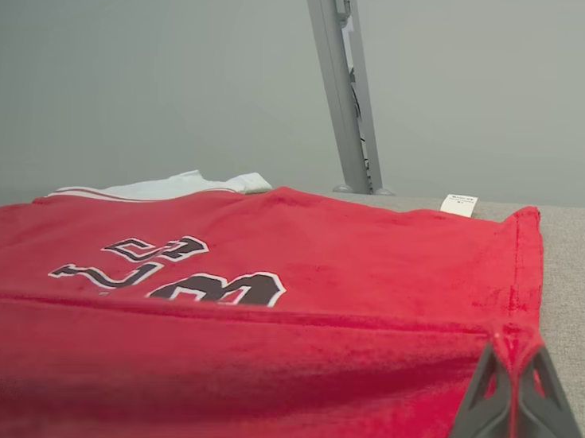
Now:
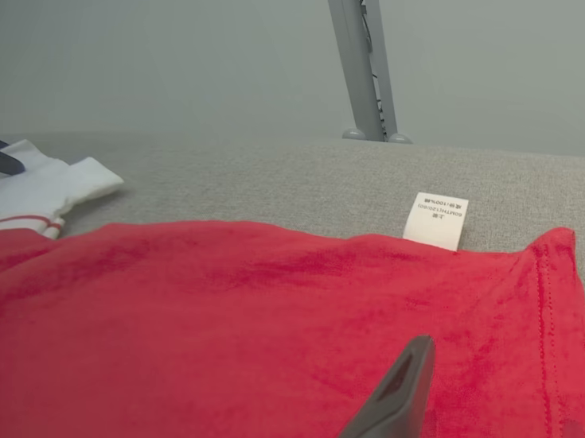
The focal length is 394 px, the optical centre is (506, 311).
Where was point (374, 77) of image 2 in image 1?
[362, 140]
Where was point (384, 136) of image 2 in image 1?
[370, 190]
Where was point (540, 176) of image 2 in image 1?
[498, 218]
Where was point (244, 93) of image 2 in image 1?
[244, 153]
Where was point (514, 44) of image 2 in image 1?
[483, 114]
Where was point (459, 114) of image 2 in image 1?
[437, 171]
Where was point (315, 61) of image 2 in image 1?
[310, 127]
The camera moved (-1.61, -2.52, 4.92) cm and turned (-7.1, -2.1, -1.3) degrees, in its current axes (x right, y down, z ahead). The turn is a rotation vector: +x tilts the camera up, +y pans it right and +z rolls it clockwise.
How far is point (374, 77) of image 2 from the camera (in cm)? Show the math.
Same point in image 1: (362, 140)
Lens distortion: small
Corrected for the turn = (362, 140) rotated by (7.1, 2.1, 1.3) degrees = (374, 78)
Shift in y = 78 - 77 = 1 px, too small to triangulate
Estimated depth: about 54.1 cm
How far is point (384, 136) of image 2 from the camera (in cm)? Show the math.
Same point in image 1: (370, 190)
Lens distortion: small
Corrected for the turn = (370, 190) rotated by (7.1, 2.1, 1.3) degrees = (383, 133)
Shift in y = 133 - 136 = -3 px, too small to triangulate
Estimated depth: about 60.8 cm
